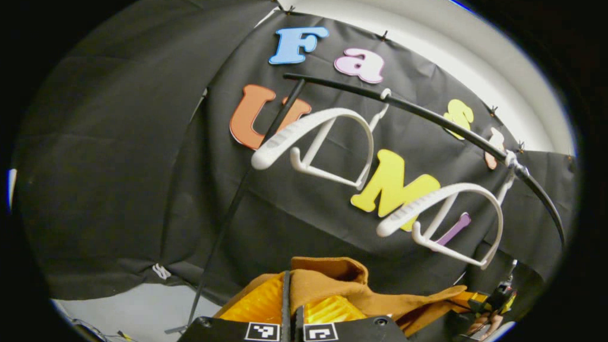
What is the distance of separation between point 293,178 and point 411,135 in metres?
0.519

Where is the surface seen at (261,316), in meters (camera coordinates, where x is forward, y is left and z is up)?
(0.064, 0.020, -0.078)

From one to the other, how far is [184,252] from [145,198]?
1.339ft

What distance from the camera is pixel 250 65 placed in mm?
676

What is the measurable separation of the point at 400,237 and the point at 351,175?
376mm

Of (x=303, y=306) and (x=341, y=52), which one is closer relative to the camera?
(x=303, y=306)

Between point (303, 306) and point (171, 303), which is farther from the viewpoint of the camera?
point (171, 303)

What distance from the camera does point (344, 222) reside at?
0.712 meters

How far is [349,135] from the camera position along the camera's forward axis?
2.286 feet

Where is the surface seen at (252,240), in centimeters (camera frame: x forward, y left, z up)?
(72.9, 21.6, -33.1)

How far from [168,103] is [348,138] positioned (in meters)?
0.704

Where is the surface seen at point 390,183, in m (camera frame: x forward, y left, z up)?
(0.680, -0.337, -0.047)

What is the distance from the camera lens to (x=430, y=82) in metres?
0.658

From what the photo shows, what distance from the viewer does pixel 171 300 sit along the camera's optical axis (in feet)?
1.983

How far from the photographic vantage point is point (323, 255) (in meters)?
0.730

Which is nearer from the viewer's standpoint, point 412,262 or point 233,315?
point 233,315

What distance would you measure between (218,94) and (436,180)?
98.4 centimetres

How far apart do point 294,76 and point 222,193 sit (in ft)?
1.905

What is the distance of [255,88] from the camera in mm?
682

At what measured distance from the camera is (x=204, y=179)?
2.388 ft

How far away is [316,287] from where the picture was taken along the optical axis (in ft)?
0.309
